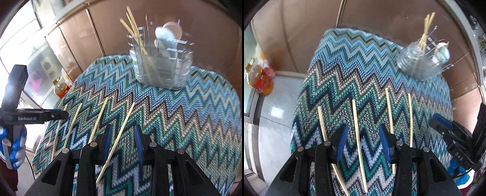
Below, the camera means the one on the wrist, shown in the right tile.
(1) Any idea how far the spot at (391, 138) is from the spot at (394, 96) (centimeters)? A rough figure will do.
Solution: About 13 cm
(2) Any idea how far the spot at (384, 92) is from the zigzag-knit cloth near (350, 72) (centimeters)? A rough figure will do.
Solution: About 9 cm
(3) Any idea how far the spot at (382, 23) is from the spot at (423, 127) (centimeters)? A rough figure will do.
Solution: About 35 cm
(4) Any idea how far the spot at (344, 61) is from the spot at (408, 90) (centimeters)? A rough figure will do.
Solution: About 18 cm
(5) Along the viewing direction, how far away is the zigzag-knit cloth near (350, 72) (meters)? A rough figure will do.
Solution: About 0.19 m
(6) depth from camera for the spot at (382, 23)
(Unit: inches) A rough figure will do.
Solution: About 9 in
